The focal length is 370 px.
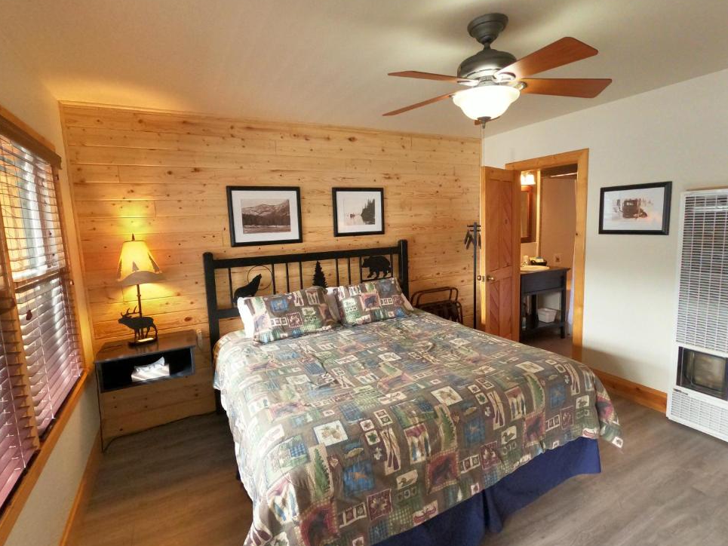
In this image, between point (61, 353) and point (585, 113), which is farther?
point (585, 113)

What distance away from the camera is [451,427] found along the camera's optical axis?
1.63m

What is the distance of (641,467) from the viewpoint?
2240mm

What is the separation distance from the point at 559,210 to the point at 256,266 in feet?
13.4

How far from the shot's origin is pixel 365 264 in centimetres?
360

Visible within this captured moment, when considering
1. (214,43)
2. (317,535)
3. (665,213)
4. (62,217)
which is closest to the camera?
(317,535)

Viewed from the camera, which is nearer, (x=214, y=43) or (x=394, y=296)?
(x=214, y=43)

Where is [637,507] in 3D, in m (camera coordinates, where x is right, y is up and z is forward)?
(1.43, -1.23, 1.95)

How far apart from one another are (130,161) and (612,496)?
3797mm

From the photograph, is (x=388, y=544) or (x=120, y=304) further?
(x=120, y=304)

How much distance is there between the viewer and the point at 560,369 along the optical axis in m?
2.00

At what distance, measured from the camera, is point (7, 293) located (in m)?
1.43

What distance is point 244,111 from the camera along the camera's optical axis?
289 centimetres

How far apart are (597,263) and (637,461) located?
1602 mm

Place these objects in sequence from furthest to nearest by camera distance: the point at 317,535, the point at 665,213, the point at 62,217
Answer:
the point at 665,213 → the point at 62,217 → the point at 317,535

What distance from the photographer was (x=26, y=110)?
1.91 metres

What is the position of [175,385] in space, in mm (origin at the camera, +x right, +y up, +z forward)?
(-1470, -876, 2882)

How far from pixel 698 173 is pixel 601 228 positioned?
2.42 feet

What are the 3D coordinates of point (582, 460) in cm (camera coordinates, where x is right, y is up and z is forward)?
(123, -106, 210)

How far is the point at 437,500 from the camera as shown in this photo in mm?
1572

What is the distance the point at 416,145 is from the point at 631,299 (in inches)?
94.7

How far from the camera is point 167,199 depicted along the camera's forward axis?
9.44 feet

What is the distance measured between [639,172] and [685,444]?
6.46ft
